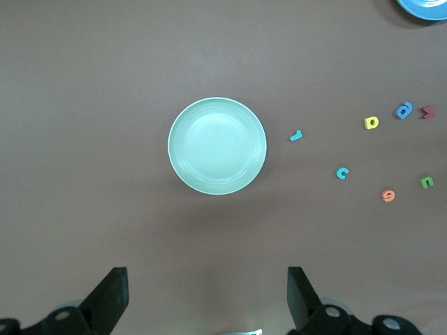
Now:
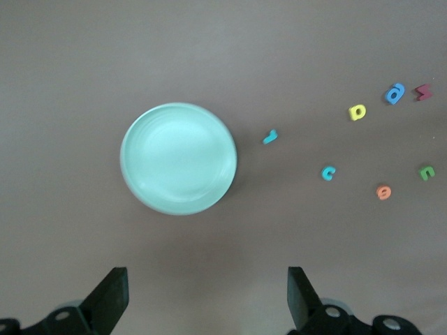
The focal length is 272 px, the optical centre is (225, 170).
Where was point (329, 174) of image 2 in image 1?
[343, 173]
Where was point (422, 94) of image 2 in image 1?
[426, 113]
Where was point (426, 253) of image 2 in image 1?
[421, 256]
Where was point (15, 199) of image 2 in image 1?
[67, 166]
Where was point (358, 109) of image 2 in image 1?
[372, 120]
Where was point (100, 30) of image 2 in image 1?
[166, 31]
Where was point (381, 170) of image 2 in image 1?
[387, 175]
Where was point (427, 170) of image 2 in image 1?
[427, 180]
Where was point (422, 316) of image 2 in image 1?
[414, 316]
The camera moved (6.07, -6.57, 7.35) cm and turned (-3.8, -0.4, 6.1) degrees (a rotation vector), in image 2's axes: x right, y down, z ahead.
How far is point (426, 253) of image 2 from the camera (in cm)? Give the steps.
Same point in image 1: (421, 256)
Lens distortion: small
Without the rotation = (421, 256) rotated by (3.8, 0.4, -6.1) degrees = (428, 216)
Parallax in y = 216 - 253 = -37 px
Pixels from centre = 216 - 170 = 46 px
Depth = (focal length * move down - pixels from centre * move ahead) / parallax = (272 * (-6.57) - 46 * 7.35) / (-37) = (-1787.04 - 338.1) / (-37) = -2125.14 / (-37) = 57.4 cm
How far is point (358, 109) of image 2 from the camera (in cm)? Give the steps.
Same point in image 1: (372, 120)
Lens distortion: small
Without the rotation = (372, 120) rotated by (3.8, 0.4, -6.1) degrees = (370, 85)
Parallax in y = 85 - 109 = -24 px
Pixels from centre = 85 - 170 = -85 px
Depth = (focal length * move down - pixels from centre * move ahead) / parallax = (272 * (-6.57) - (-85) * 7.35) / (-24) = (-1787.04 - (-624.75)) / (-24) = -1162.29 / (-24) = 48.4 cm
